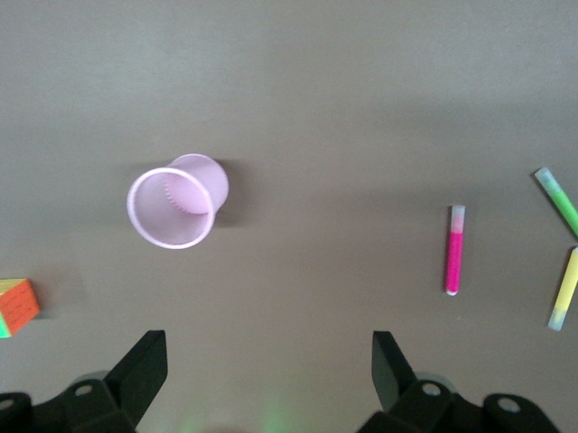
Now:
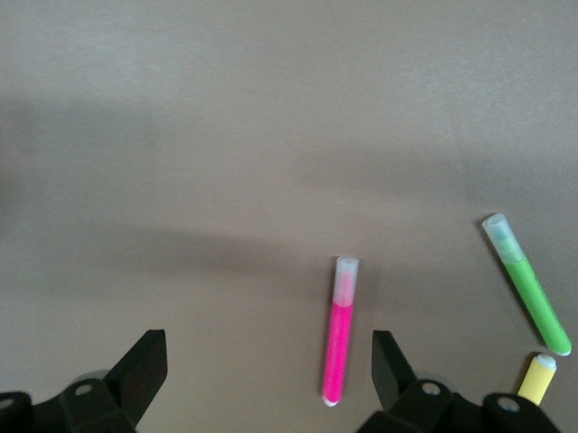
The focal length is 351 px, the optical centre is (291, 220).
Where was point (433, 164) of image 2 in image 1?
[504, 145]
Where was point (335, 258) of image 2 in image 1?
[451, 206]
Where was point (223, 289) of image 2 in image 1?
[386, 233]
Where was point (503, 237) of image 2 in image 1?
[548, 181]
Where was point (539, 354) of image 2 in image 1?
[576, 247]
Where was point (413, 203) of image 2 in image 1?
[494, 168]
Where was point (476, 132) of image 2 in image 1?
[527, 124]
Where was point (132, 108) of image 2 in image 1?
[335, 139]
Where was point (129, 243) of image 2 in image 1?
[332, 214]
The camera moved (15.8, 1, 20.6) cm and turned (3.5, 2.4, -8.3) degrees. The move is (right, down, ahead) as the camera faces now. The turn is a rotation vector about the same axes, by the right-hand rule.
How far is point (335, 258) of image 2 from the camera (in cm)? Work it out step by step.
Same point in image 1: (451, 206)
Lens distortion: small
Corrected for the turn = (451, 206) rotated by (-3.5, -2.4, 8.3) degrees = (433, 249)
Parallax in x = 433 − 335 = 98 px
Pixels from centre = 433 − 291 = 142 px
Depth = (focal length × move right − pixels from centre × move ahead) ÷ parallax = (351 × 15.8 − 142 × 20.6) ÷ 98 = (5545.8 − 2925.2) ÷ 98 = 2620.6 ÷ 98 = 26.7 cm
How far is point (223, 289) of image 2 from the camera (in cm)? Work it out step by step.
Same point in image 1: (386, 233)
Lens distortion: small
Corrected for the turn = (386, 233) rotated by (-3.5, -2.4, 8.3) degrees = (366, 267)
Parallax in x = 366 − 223 = 143 px
Pixels from centre = 366 − 291 = 75 px
Depth = (focal length × move right − pixels from centre × move ahead) ÷ parallax = (351 × 15.8 − 75 × 20.6) ÷ 143 = (5545.8 − 1545) ÷ 143 = 4000.8 ÷ 143 = 28.0 cm
